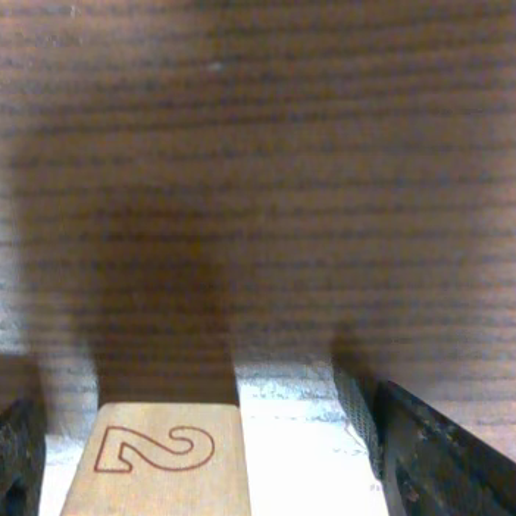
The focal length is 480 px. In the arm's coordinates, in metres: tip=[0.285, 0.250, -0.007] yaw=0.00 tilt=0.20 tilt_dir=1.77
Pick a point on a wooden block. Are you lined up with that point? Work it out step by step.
Wooden block: pixel (162, 478)
Spot straight below the gripper: (194, 437)
Error right in the picture ≈ -0.005 m
Error up in the picture ≈ 0.004 m
Picture right, in the arm's axes = (cos(yaw), sin(yaw)) = (cos(0.00), sin(0.00)) = (1.000, 0.000)
Picture up, in the arm's axes = (-sin(yaw), cos(yaw)) = (0.000, 1.000)
Move = error right × picture right + error up × picture up = -0.005 × (1.000, 0.000) + 0.004 × (0.000, 1.000) = (-0.005, 0.004) m
Goal = tip + move = (0.285, 0.250) + (-0.005, 0.004) = (0.280, 0.254) m
Distance to move = √((-0.005)² + 0.004²) = 0.006 m
Lined up (within 0.02 m)? 0.006 < 0.02, so yes
